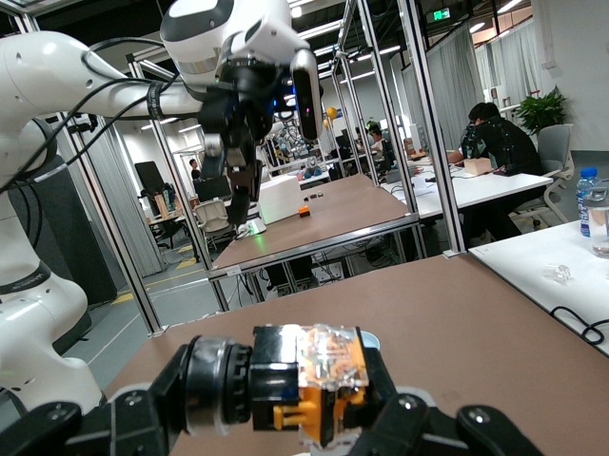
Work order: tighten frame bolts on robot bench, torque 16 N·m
The spot at 304,213 — depth? -> 285.8 cm
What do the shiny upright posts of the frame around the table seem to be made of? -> Metal
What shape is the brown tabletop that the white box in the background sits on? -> The brown tabletop is rectangular.
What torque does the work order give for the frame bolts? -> 16 N·m
quick check: the spot at 211,94 or the spot located at 304,385 closer to cam? -> the spot located at 304,385
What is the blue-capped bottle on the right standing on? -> The bottle is standing on a white table.
From where this photo was taken, how far away is the spot at 552,370? -> 66.8 cm
